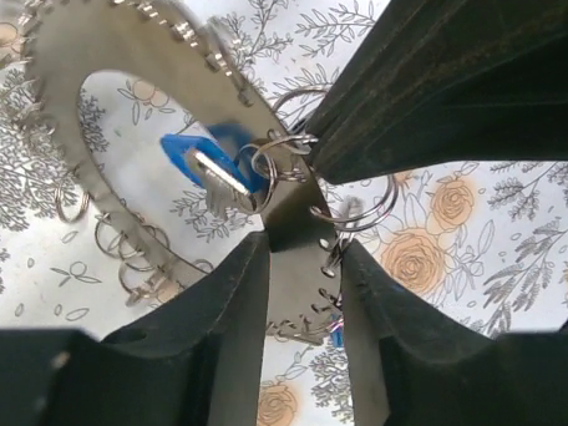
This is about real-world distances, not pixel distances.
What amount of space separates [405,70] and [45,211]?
0.626ft

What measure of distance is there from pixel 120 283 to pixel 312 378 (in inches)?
4.31

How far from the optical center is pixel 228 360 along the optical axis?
76 millimetres

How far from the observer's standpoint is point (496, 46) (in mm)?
60

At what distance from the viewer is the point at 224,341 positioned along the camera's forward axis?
0.074 metres

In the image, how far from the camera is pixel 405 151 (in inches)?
3.74

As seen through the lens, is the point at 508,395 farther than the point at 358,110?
No

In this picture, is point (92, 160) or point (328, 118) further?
point (92, 160)

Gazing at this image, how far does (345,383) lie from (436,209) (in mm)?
106

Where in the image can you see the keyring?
[133, 39]

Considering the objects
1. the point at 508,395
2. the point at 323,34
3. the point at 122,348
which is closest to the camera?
the point at 508,395

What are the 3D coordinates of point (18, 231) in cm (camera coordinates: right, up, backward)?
(-11.5, -0.8, -21.8)

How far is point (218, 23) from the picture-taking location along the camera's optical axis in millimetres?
226

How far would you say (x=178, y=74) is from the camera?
4.68 inches

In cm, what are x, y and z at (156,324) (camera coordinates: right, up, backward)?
(-2.1, -1.8, -8.3)

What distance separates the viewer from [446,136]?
0.300 feet

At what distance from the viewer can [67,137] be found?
20.0 cm

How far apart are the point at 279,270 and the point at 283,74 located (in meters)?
0.125
